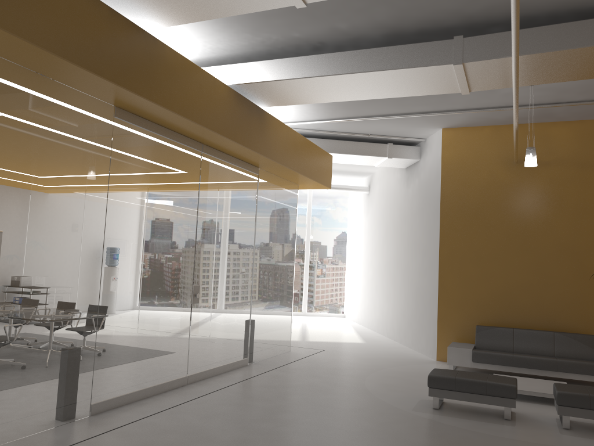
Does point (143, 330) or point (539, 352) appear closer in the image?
point (143, 330)

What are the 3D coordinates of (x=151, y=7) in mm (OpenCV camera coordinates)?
(-1435, -2120, 5061)

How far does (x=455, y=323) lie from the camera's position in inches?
382

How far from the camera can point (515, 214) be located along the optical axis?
9.48 metres

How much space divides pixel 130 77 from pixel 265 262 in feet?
15.1

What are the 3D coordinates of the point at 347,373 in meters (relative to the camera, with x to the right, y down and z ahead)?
(0.80, 2.39, 8.19)

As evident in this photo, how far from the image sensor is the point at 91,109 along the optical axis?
17.4 feet

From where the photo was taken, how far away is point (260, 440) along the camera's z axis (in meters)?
4.83

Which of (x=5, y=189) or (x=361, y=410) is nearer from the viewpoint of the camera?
(x=5, y=189)

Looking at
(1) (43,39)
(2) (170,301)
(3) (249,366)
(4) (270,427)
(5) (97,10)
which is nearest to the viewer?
(1) (43,39)

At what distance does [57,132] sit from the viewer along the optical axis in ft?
16.1

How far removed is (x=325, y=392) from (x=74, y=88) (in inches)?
187

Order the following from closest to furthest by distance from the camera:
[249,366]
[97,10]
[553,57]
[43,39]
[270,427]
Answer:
[43,39], [97,10], [270,427], [553,57], [249,366]

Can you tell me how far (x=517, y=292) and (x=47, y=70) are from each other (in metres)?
8.25

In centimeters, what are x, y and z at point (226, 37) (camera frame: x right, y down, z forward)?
(-90, -236, 655)

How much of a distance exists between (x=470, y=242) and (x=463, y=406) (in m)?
4.00

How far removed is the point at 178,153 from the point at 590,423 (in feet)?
19.5

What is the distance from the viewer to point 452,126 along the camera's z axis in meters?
9.97

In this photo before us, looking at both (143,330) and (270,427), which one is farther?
(143,330)

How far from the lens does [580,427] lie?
5.80m

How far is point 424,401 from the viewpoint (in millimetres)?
6609

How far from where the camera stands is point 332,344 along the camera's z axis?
11299 mm

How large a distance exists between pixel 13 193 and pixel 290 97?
4032mm
